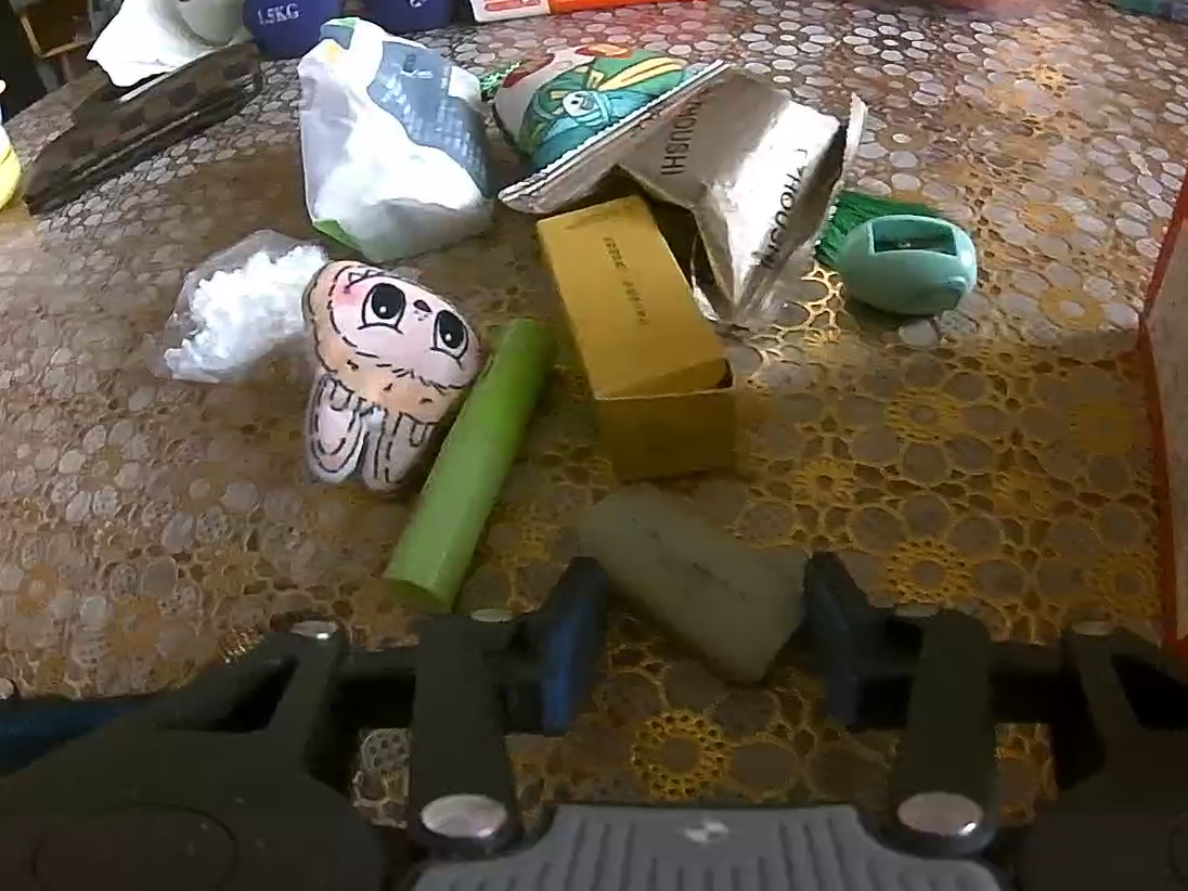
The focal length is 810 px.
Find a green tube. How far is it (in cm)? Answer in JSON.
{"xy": [473, 463], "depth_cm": 18.1}
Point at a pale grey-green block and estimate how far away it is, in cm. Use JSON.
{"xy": [699, 583], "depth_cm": 15.8}
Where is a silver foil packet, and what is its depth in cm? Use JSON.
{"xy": [766, 169], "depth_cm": 21.1}
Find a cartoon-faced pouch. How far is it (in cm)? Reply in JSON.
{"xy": [382, 375], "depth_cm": 18.4}
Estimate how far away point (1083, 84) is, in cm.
32.7
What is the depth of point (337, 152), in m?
0.224
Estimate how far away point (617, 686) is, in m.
0.159
